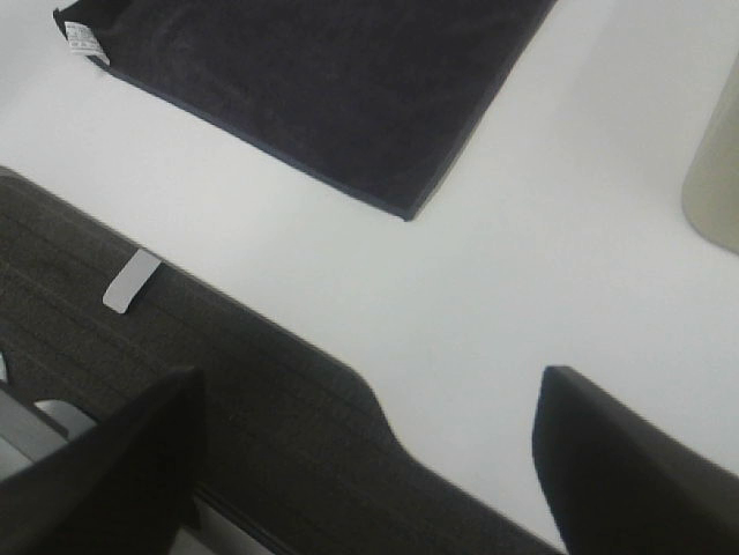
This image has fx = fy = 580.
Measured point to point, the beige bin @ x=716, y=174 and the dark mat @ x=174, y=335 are 107.7 cm apart.
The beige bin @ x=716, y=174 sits 32.3 cm from the camera.
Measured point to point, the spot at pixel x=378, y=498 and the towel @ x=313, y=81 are 85.5 cm apart.
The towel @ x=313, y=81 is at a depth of 43.1 cm.
